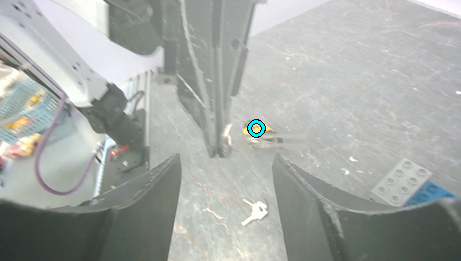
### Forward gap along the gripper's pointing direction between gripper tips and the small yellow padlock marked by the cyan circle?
approx. 193 mm

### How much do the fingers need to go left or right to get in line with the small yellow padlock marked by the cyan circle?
right by 51 mm

